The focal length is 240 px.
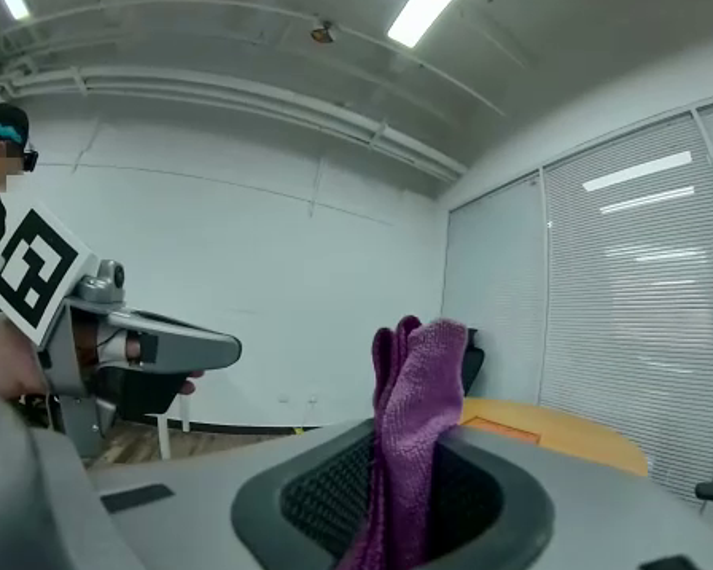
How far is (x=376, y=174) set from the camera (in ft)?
8.37

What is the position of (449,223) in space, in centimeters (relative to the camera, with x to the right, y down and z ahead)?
(100.2, -69.1, 247.8)

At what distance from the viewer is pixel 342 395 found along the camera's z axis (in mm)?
2236

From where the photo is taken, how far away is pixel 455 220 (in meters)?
2.39

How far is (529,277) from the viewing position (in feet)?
4.74

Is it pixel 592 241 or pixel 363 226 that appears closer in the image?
pixel 592 241

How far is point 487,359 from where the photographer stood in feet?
5.50

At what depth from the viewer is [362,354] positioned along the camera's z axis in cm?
232.6

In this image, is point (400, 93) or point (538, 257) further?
point (400, 93)

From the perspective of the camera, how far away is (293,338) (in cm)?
216.1

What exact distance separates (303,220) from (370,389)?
1.78m

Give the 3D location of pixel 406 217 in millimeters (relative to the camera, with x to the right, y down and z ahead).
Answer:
(542, -762, 2604)

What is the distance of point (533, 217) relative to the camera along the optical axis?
1.47m

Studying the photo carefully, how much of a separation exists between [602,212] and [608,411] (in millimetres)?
1180

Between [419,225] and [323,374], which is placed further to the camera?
[419,225]

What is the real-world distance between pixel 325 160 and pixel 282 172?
0.46 m

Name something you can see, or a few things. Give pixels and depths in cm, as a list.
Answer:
- purple cloth [414,382]: 7.7 cm

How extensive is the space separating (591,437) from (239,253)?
8.674ft
